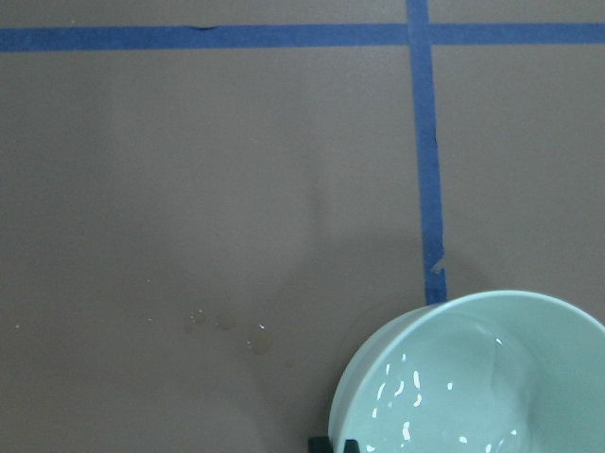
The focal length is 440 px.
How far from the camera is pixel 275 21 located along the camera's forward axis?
7.49 inches

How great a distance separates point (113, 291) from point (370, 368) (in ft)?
0.351

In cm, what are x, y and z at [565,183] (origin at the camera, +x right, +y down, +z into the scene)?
(12.1, -2.1, 20.1)

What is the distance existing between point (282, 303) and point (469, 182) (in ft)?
0.324

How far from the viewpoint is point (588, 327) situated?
0.533ft

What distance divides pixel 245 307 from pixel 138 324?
4.4 cm

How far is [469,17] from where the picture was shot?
0.651 feet

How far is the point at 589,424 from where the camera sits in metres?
0.176

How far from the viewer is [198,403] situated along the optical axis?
0.181 meters

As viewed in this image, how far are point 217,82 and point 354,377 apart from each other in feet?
0.440

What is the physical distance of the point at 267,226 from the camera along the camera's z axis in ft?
0.613

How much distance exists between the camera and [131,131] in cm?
18.3

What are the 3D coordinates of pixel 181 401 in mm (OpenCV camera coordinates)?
(-50, 72, 181)

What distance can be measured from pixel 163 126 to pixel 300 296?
9.2cm

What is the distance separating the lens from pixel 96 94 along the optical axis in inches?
7.17

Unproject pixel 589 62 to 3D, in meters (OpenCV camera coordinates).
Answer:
(0.134, -0.078, 0.204)

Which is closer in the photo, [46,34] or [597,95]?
[46,34]

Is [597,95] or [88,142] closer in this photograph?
[88,142]

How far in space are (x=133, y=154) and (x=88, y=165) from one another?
0.019m

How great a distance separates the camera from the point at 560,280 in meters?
0.200
